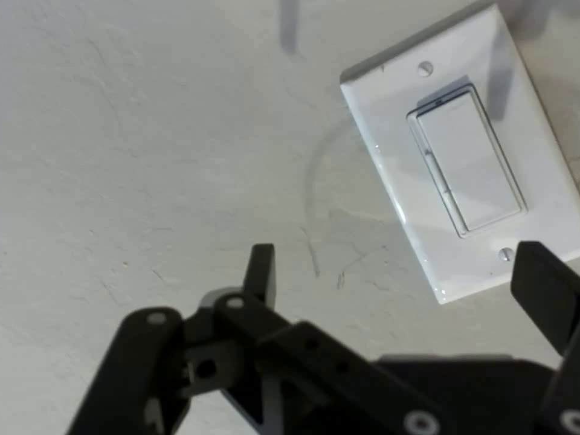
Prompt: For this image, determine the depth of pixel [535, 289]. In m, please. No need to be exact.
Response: 0.14

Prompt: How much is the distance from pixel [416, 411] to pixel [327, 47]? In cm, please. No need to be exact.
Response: 19

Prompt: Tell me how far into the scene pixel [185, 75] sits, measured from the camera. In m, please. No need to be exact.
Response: 0.25

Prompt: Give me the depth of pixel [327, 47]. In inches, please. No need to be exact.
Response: 9

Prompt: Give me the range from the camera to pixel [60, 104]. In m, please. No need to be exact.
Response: 0.27

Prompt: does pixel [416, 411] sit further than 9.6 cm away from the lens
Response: no

